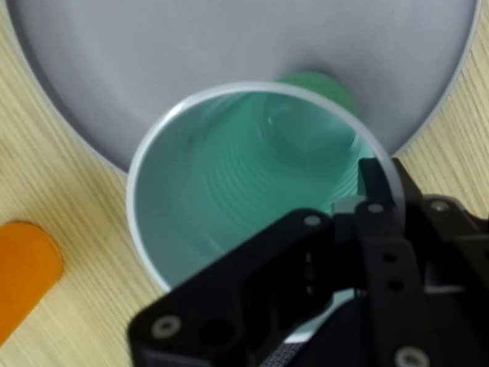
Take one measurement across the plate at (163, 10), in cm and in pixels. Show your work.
Real size ~ 25.8 cm
Edges: (21, 47), (468, 47)
Apparent size = 468 - 21 = 447 px
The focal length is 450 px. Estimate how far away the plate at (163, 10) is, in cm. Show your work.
Distance from the camera = focal length * real size / apparent size = 450 * 25.8 / 447 = 26.0 cm
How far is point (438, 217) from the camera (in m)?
0.122
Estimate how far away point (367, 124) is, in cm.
26.0
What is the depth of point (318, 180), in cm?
24.0
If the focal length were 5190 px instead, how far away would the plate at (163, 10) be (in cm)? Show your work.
Distance from the camera = focal length * real size / apparent size = 5190 * 25.8 / 447 = 299.6 cm
